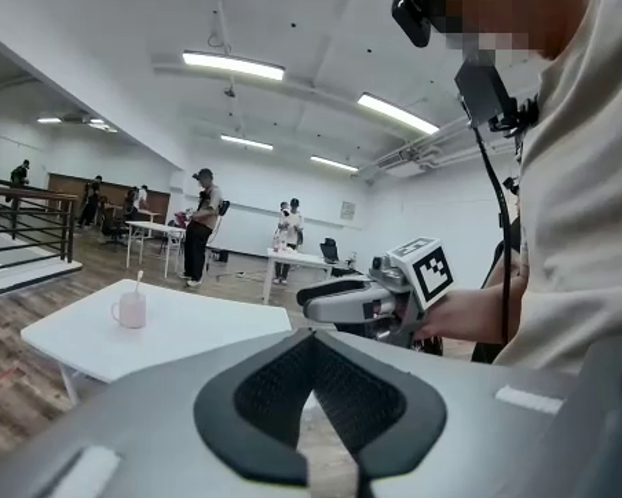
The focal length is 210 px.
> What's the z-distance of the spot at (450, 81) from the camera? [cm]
208.0cm
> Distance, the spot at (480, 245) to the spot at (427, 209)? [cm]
144.4cm
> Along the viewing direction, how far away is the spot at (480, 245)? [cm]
274.6cm
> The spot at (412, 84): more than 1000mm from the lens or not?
Yes
